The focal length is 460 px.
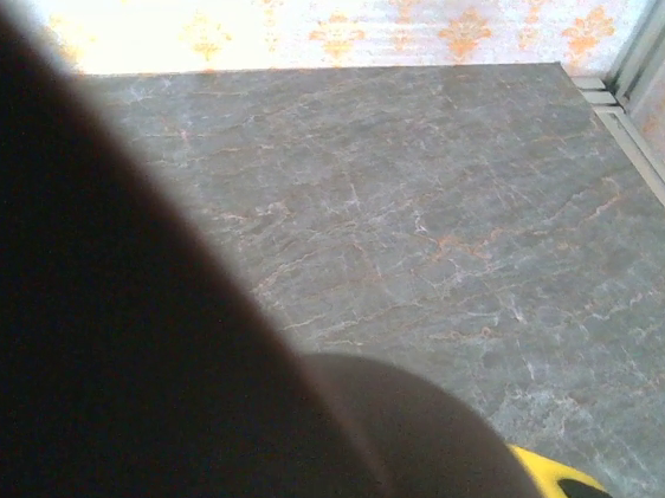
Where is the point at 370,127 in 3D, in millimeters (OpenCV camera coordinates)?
(38, -121, 462)

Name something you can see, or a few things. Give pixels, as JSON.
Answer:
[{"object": "dark blurred mass", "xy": [129, 329]}]

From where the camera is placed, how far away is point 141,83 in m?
0.502

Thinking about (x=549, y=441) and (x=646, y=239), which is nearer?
(x=549, y=441)

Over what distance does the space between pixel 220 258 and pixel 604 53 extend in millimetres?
506

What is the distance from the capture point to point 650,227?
38.7 centimetres

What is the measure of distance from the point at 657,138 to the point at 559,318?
33.1cm

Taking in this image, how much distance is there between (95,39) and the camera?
0.488 meters

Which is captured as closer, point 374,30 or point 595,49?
point 374,30

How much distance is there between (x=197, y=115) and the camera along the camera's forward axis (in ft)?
1.535

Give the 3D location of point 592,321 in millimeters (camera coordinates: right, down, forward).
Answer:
(187, 52, 329)

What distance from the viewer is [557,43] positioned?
1.731 ft

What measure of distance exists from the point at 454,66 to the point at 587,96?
0.160m

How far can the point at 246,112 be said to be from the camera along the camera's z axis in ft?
1.550

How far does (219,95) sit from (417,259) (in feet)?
0.932

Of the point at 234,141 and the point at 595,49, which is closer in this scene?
the point at 234,141

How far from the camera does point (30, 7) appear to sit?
18.07 inches

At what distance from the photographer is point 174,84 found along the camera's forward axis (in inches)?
19.75
